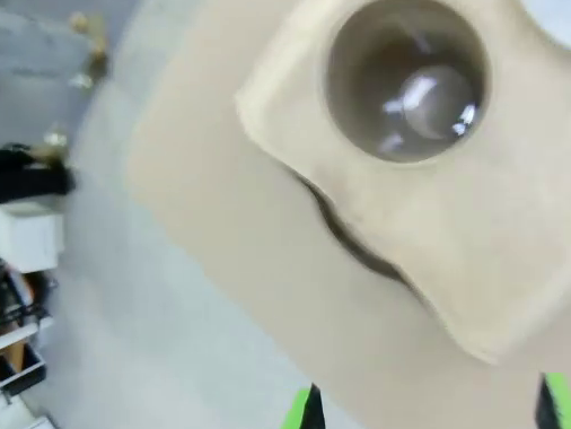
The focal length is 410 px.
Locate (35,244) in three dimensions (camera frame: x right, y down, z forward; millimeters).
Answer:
(-1188, 131, 1690)

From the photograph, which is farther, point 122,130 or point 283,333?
point 122,130

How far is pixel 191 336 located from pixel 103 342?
608mm

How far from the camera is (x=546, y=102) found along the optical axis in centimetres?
27.7

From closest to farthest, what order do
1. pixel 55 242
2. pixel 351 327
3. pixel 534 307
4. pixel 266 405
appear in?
1. pixel 534 307
2. pixel 351 327
3. pixel 266 405
4. pixel 55 242

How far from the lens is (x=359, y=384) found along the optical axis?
398mm

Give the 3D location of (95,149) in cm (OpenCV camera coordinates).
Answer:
(-83.4, -29.4, 165.4)

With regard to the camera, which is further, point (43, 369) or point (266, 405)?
point (43, 369)

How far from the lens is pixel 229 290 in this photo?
0.440 m

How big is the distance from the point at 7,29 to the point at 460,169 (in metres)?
1.556

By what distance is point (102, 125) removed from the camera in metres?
1.635

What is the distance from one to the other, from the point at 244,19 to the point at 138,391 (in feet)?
6.000

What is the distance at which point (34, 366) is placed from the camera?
6.945ft

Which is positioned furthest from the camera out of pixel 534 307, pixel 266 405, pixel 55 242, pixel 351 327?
pixel 55 242

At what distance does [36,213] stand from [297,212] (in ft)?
5.735

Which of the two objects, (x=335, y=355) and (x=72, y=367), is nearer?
(x=335, y=355)

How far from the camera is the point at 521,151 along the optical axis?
11.60 inches

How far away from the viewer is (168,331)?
155.7 cm

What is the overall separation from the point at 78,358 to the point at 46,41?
63.34 inches

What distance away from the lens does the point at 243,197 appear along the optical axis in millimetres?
411

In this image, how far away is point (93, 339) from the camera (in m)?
1.824

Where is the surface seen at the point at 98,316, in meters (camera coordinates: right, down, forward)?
(-0.890, 0.481, 1.765)

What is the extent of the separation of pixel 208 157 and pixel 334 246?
0.160 metres
